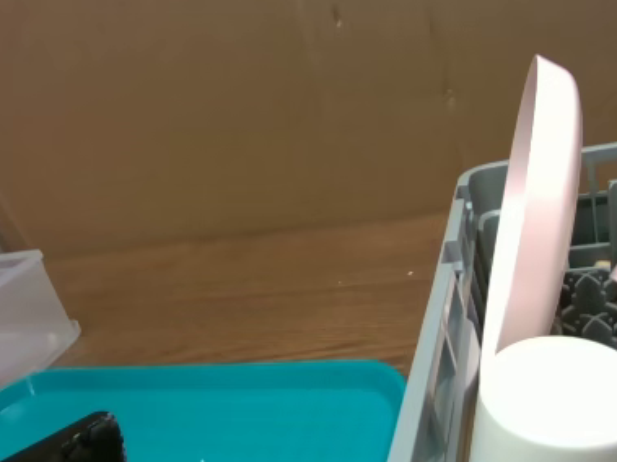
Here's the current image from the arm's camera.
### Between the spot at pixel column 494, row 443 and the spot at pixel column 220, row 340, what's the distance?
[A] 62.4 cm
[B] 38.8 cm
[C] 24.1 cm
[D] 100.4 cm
[B] 38.8 cm

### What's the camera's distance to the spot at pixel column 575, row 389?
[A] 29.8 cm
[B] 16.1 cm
[B] 16.1 cm

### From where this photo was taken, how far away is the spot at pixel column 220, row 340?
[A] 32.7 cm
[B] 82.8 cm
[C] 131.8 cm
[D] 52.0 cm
[D] 52.0 cm

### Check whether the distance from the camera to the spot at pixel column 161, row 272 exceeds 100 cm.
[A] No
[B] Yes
[A] No

